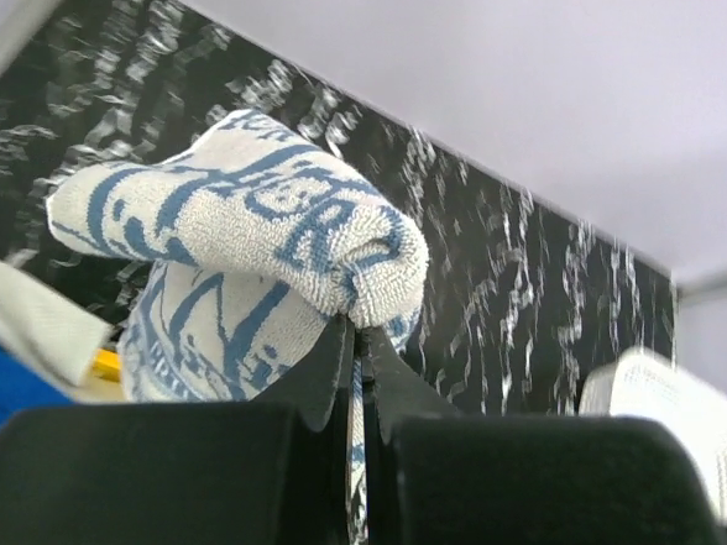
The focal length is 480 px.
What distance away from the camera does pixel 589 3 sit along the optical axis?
523 millimetres

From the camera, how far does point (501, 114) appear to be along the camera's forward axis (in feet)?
2.275

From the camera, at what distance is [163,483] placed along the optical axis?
3.1 cm

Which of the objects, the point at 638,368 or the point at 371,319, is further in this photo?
the point at 638,368

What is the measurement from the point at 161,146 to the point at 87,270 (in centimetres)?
17.1

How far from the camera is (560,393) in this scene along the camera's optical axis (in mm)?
724

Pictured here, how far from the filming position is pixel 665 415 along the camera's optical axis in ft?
2.550

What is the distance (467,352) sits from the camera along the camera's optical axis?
67.1cm

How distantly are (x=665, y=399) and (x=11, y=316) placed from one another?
34.82 inches

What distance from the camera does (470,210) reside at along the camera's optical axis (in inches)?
29.87

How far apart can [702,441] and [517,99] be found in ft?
2.142

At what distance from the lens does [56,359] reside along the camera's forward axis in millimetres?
393

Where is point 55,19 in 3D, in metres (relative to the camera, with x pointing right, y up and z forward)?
(-0.363, 0.298, 0.559)

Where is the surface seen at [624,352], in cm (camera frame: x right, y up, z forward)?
(44.7, -13.7, 81.7)

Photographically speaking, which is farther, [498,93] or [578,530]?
[498,93]

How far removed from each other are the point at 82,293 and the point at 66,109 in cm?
21.5

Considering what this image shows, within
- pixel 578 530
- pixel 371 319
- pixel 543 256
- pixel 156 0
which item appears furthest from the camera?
pixel 543 256

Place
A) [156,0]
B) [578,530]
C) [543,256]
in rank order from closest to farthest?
[578,530] → [156,0] → [543,256]

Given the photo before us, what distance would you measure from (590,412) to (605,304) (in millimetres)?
211

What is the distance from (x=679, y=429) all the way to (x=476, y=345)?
15.96 inches

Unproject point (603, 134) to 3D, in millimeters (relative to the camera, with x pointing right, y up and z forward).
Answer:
(344, 198, 681)

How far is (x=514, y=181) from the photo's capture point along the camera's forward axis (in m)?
0.817

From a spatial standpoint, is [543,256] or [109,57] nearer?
[109,57]
